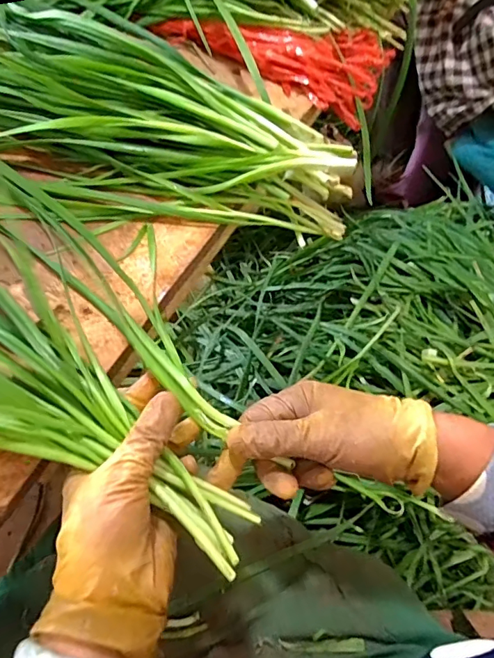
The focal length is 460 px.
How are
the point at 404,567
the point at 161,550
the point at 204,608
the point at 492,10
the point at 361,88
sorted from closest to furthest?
1. the point at 161,550
2. the point at 204,608
3. the point at 361,88
4. the point at 404,567
5. the point at 492,10

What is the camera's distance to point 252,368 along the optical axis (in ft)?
1.971

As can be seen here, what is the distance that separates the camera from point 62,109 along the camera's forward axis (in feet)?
1.230

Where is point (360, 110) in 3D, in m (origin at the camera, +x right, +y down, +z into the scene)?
(0.107, -0.208, 0.437)

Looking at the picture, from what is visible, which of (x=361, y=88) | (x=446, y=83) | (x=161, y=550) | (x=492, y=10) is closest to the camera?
(x=161, y=550)

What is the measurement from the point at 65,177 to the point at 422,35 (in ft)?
2.113

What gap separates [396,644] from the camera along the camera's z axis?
0.327 m

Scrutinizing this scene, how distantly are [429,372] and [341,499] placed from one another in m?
0.173

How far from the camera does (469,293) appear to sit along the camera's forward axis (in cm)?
57.5

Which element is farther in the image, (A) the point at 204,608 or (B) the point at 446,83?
(B) the point at 446,83

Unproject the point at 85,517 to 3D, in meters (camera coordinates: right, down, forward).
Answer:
(-0.084, 0.098, 0.240)

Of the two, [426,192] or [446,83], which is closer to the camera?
[446,83]

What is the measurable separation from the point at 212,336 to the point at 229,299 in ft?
0.274

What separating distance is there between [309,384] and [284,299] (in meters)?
0.425

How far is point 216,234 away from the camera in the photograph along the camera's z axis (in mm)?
368

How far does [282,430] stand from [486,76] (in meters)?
0.633

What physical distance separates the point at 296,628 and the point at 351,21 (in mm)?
524

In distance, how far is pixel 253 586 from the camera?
36.3 centimetres

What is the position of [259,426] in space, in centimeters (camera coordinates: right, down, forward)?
(0.8, 6.2, 29.1)

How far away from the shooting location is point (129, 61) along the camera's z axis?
384 mm

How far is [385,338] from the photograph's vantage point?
0.571m

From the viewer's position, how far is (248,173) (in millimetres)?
358

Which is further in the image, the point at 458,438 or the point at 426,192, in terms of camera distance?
the point at 426,192
